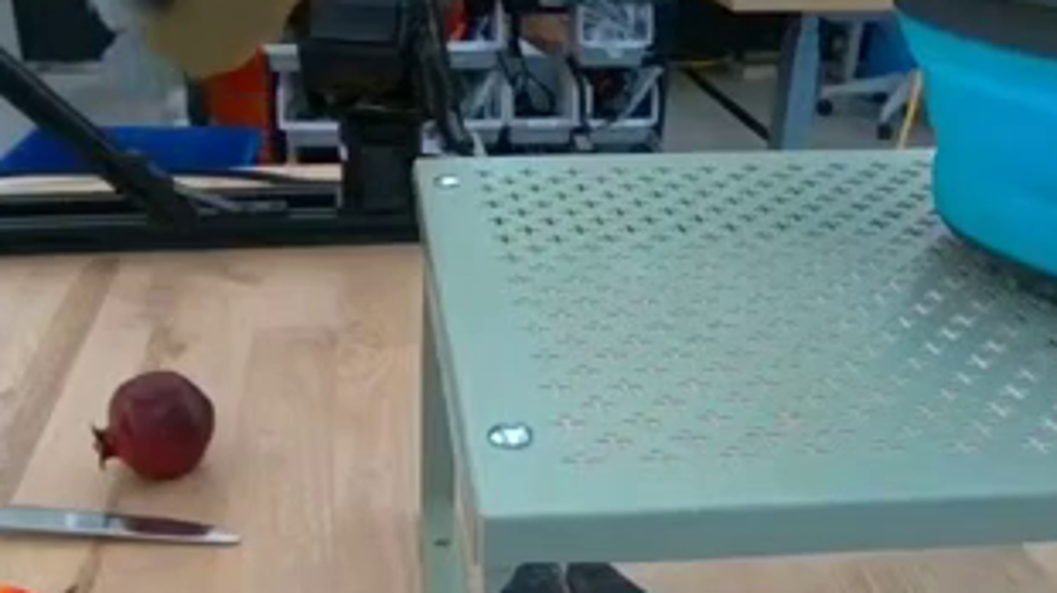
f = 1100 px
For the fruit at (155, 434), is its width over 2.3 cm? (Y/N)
Y
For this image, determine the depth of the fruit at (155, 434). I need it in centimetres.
48.0 cm
